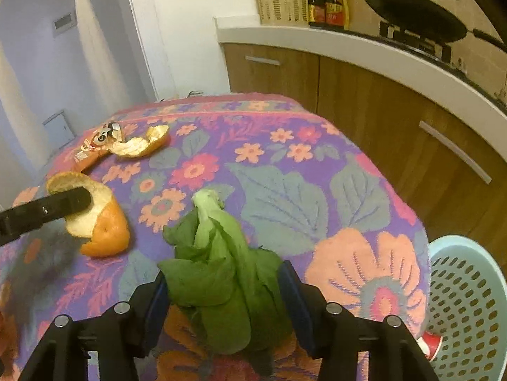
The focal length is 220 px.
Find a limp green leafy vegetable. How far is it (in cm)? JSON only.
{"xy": [223, 282], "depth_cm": 10.3}
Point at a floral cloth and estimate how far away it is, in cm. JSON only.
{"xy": [307, 196], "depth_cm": 16.2}
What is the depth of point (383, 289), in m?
0.105
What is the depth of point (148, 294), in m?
0.083
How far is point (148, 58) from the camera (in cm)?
48.9
